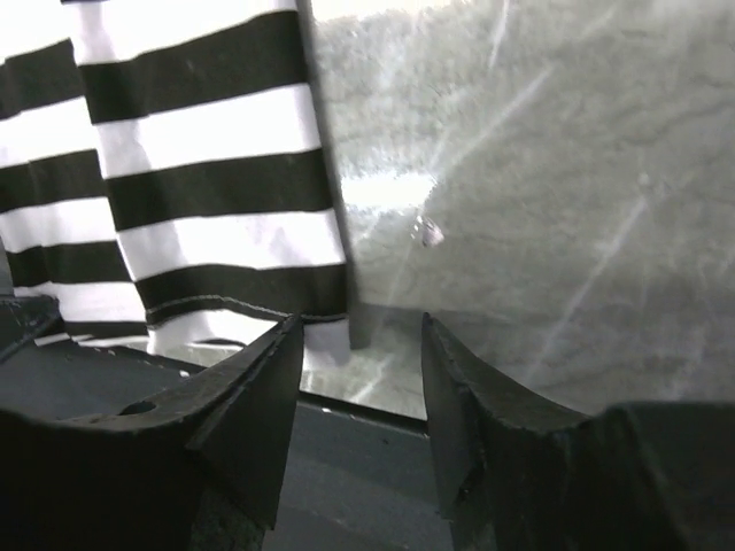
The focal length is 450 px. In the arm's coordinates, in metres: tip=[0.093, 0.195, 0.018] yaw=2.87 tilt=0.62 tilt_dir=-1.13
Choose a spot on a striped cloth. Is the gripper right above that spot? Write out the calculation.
Striped cloth: pixel (167, 203)
Spot straight below the gripper: (375, 313)
Error right in the image ~ -0.086 m
Error up in the image ~ 0.031 m
Image right, in the arm's axes = (cos(yaw), sin(yaw)) = (cos(2.87), sin(2.87)) = (-0.963, 0.268)
Image up, in the arm's axes = (-sin(yaw), cos(yaw)) = (-0.268, -0.963)
Move = error right * image right + error up * image up = -0.086 * (-0.963, 0.268) + 0.031 * (-0.268, -0.963) = (0.075, -0.053) m
New position = tip + move = (0.093, 0.195) + (0.075, -0.053) = (0.168, 0.142) m
Distance to move = sqrt(0.075**2 + (-0.053)**2) = 0.092 m
Lined up (within 0.02 m)? 0.092 >= 0.02, so no
